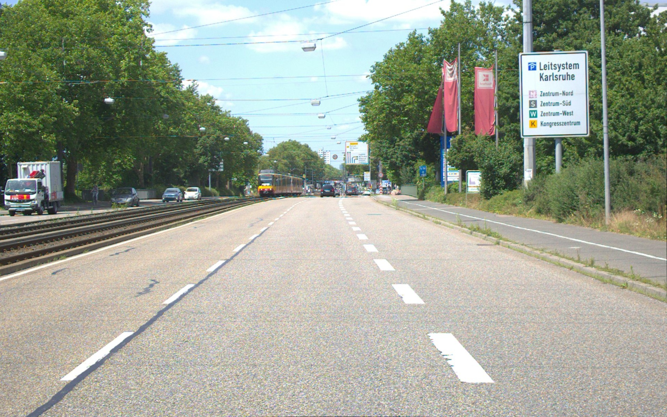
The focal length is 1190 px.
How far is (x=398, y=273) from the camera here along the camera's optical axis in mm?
18921

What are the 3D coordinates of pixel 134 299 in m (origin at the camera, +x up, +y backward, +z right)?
(-1.19, -15.01, -2.48)

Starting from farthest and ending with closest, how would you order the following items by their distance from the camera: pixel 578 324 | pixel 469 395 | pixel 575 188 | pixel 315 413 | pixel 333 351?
1. pixel 575 188
2. pixel 578 324
3. pixel 333 351
4. pixel 469 395
5. pixel 315 413

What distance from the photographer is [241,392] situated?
28.0 feet

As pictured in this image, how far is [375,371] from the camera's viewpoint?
31.1 ft

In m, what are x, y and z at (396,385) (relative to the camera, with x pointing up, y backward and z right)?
(-1.33, -8.77, 0.48)

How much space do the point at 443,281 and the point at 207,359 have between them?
8.17 m

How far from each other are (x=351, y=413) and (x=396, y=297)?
7.54 meters

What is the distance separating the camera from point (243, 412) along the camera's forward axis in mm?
7802

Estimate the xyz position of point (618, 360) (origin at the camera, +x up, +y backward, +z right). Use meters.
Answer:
(-1.31, -10.03, 2.42)

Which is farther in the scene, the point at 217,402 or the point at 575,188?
the point at 575,188

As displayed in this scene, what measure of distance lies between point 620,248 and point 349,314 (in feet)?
36.3

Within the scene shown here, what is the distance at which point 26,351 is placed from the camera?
10.4m

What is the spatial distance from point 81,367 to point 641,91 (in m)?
45.0

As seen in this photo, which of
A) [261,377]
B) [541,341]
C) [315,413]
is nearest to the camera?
[315,413]

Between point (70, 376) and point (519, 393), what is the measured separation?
11.1 feet

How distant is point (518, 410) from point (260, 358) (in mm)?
2887

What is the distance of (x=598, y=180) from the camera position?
35.1 meters

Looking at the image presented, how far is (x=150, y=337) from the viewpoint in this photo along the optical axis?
451 inches

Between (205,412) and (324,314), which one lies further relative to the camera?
(324,314)

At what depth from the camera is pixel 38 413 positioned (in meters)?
7.56

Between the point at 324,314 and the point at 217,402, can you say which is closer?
the point at 217,402

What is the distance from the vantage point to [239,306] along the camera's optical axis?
555 inches
